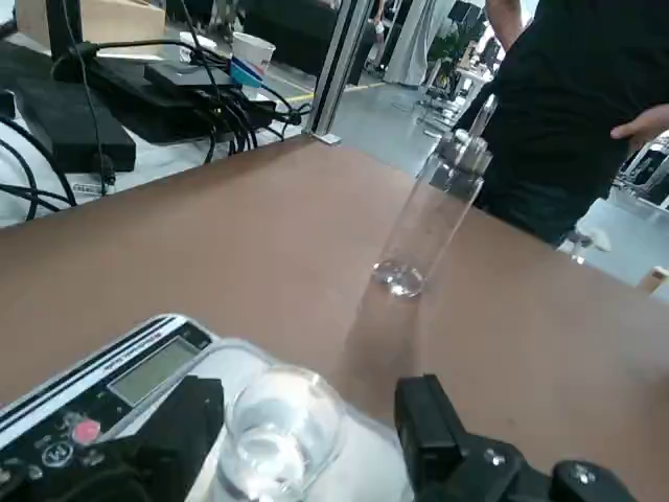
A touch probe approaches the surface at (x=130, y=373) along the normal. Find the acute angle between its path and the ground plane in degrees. 87 deg.
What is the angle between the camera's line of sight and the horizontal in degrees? 31 deg.
